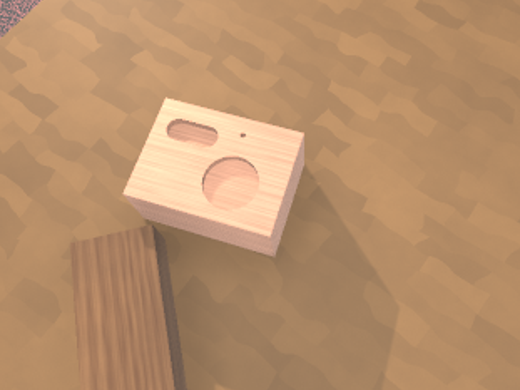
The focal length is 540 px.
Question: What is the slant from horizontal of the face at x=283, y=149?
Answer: 0 degrees

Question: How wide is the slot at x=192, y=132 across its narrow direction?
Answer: 0.017 m

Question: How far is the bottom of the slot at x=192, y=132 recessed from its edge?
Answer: 0.007 m

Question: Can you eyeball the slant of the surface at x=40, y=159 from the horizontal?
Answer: 0 degrees

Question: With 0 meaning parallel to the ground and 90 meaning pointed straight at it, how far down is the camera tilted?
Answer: 69 degrees

